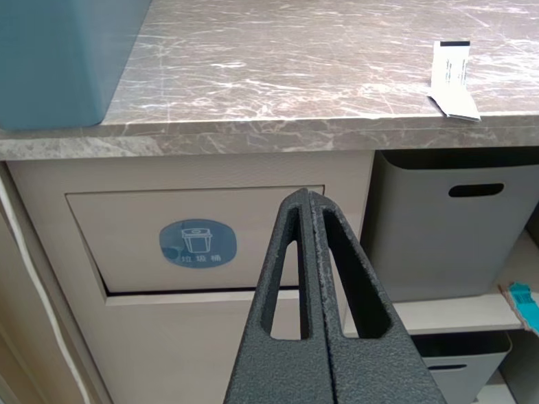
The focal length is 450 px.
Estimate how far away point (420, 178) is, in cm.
60.7
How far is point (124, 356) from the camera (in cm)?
75.1
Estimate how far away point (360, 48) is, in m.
0.59
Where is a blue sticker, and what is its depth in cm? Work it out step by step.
Pixel: (198, 240)
Opposite edges: (159, 243), (236, 243)
Size in pixels = 236 - 159 = 77 px
Actual size ≈ 10.1 cm
Depth = focal length * actual size / size in pixels = 450 * 10.1 / 77 = 59.0 cm
